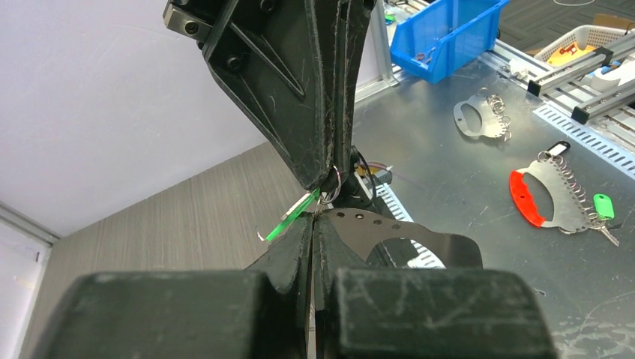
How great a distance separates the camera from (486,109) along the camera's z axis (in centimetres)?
69.9

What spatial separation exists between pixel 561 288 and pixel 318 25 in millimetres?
523

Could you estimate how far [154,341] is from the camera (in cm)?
3.0

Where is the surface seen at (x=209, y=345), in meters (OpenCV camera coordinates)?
(-0.010, 0.015, 0.030)

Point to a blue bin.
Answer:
(450, 34)

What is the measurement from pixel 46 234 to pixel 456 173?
1.038 meters

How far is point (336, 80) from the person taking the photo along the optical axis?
125mm

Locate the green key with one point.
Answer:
(291,218)

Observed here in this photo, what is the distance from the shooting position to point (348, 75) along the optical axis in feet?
0.421

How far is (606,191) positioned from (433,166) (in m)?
0.273

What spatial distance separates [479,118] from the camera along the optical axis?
692 mm

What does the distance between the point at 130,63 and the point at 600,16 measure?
6.056ft

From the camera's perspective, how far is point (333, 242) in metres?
0.104

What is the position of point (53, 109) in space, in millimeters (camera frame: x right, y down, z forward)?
(-560, -148, 680)

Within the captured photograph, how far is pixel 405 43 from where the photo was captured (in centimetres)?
85.2

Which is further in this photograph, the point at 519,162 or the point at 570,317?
the point at 519,162

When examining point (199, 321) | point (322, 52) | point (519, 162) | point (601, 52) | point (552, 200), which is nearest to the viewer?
point (199, 321)

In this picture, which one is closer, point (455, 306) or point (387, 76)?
point (455, 306)

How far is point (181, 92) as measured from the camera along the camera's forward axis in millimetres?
740
